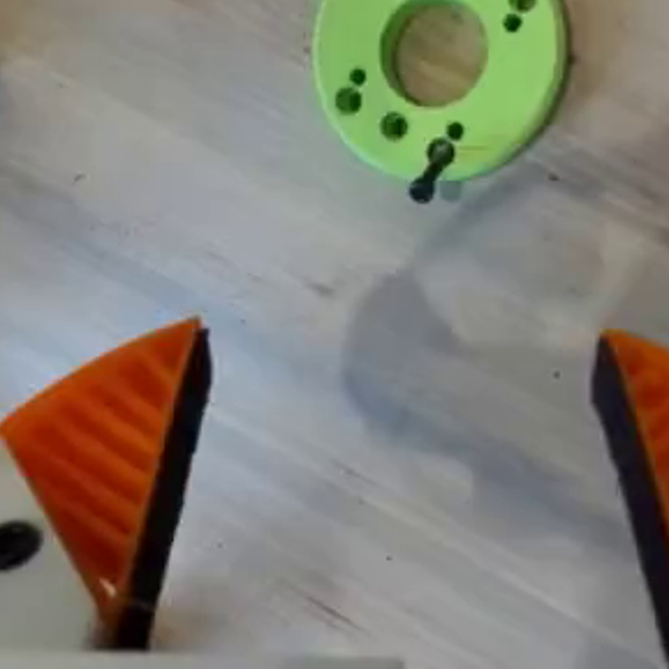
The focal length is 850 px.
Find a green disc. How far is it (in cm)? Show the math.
Pixel: (498, 82)
Edge pixels: (311, 71), (568, 71)
Span in pixels = 568 - 311 = 257 px
True span: about 9.0 cm
Distance = focal length * true span / span in pixels = 850 * 9.0 / 257 = 29.8 cm
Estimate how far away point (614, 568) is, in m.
0.33
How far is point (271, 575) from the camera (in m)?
0.37
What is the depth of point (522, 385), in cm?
32.5
